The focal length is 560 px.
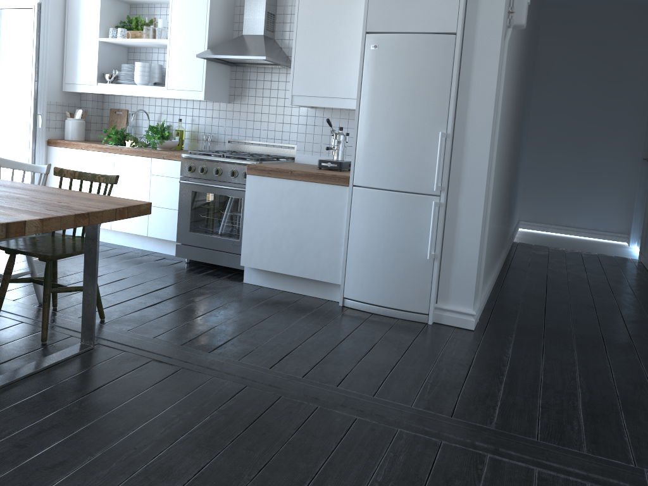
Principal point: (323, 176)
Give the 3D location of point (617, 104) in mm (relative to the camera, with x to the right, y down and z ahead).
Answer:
(3893, -960, 7379)

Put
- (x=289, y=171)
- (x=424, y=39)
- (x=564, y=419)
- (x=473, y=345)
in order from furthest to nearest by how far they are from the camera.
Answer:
(x=289, y=171) → (x=424, y=39) → (x=473, y=345) → (x=564, y=419)

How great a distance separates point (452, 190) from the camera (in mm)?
3494

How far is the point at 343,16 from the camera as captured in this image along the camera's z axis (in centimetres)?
397

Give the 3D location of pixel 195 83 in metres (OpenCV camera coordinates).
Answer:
(-1.07, -0.77, 4.65)

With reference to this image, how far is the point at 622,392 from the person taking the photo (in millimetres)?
2741

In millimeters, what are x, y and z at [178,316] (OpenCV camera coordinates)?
(-860, 827, 3301)

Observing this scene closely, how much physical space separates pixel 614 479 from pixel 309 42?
10.4 feet

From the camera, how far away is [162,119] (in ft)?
17.3

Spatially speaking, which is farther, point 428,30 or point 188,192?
point 188,192

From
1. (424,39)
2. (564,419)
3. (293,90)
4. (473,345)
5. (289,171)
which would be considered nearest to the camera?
(564,419)

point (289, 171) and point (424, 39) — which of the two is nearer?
point (424, 39)

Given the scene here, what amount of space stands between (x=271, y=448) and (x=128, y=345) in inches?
44.3

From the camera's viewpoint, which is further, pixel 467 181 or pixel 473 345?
pixel 467 181

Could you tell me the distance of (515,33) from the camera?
13.8 feet

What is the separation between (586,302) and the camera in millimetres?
4307

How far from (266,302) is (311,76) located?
1644 millimetres

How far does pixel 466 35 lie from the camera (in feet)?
11.2

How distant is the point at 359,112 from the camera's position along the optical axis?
11.9 ft

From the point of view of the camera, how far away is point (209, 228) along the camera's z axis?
4.34m

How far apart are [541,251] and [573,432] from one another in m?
4.24

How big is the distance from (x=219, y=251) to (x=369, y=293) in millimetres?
1309

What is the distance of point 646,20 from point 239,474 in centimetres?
758
